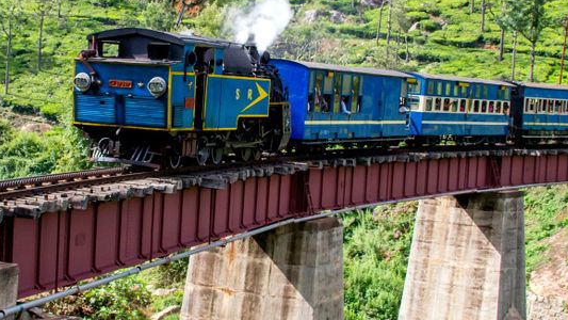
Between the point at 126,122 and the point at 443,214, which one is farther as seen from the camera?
the point at 443,214

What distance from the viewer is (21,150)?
5894 cm

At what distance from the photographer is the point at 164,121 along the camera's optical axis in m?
19.6

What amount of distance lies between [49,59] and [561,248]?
46.2 meters

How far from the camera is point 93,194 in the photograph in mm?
16076

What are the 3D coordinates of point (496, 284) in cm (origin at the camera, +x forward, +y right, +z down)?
(3527, 787, 461)

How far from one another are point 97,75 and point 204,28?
50.1 metres

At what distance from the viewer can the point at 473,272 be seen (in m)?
35.8

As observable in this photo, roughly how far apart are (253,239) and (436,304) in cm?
1279

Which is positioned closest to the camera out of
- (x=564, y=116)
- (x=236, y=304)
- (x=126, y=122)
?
(x=126, y=122)

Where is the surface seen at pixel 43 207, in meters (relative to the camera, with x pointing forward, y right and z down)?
(14.58, -3.72, 0.73)

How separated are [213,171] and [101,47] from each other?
3.72 meters

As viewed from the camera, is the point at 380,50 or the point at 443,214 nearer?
the point at 443,214

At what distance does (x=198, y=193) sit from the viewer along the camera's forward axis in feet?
66.4

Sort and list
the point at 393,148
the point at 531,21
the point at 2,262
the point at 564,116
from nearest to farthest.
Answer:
the point at 2,262
the point at 393,148
the point at 564,116
the point at 531,21

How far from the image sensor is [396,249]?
169ft

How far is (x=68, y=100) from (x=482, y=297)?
112ft

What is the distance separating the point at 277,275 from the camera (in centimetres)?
2551

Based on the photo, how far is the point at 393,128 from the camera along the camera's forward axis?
107 feet

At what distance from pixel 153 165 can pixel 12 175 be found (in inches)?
1511

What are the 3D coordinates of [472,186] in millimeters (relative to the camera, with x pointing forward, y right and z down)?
(34691, 6852, 955)

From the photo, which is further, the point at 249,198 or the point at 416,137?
the point at 416,137

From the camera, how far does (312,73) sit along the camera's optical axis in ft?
87.2
